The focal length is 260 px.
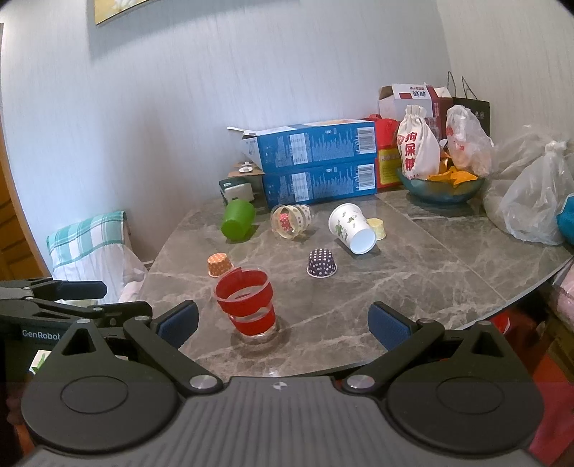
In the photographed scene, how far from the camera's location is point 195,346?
1.045 ft

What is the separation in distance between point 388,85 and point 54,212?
4.775 feet

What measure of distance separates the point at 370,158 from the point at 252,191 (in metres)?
0.358

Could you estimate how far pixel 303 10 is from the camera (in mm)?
666

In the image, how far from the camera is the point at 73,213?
868 mm

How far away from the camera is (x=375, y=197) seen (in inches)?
26.56

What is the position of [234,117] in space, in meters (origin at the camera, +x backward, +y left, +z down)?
(-0.815, 0.160, -0.403)

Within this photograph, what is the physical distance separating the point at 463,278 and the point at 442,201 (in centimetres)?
27.5

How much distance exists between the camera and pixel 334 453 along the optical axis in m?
0.035

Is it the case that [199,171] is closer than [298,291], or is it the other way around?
[298,291]

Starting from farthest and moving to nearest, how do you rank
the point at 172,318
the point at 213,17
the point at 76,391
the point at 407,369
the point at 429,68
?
the point at 429,68
the point at 213,17
the point at 172,318
the point at 407,369
the point at 76,391

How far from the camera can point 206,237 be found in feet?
2.073

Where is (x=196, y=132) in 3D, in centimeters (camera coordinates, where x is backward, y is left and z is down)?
(-82.1, 29.3, -35.9)

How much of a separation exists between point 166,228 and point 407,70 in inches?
43.28

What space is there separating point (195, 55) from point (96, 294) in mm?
831

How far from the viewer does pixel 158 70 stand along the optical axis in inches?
27.83

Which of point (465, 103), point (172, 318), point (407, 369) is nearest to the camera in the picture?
point (407, 369)

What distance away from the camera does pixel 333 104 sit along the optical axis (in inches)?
32.57

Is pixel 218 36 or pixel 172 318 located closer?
pixel 172 318

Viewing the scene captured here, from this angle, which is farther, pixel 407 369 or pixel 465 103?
pixel 465 103

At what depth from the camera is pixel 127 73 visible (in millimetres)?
688

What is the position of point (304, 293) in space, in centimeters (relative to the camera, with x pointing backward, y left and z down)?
(-38.4, -3.2, 8.0)

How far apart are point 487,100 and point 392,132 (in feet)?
1.586
